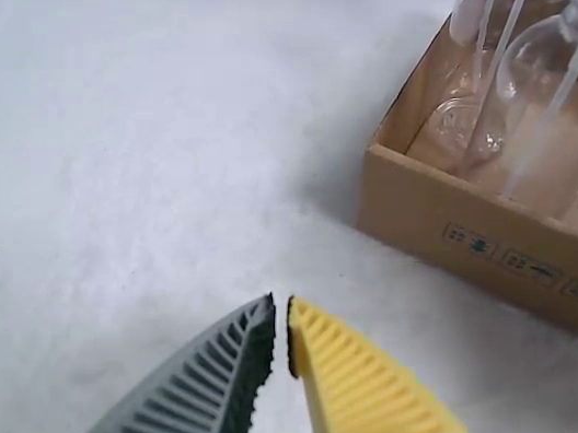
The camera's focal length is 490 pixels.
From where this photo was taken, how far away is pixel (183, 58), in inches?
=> 14 inches
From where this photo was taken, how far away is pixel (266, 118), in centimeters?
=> 31 centimeters
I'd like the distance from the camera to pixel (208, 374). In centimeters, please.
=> 11 centimeters
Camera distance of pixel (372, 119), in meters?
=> 0.31 meters
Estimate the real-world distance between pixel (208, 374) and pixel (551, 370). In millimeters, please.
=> 182 millimeters
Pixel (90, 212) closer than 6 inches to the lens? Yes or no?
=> No
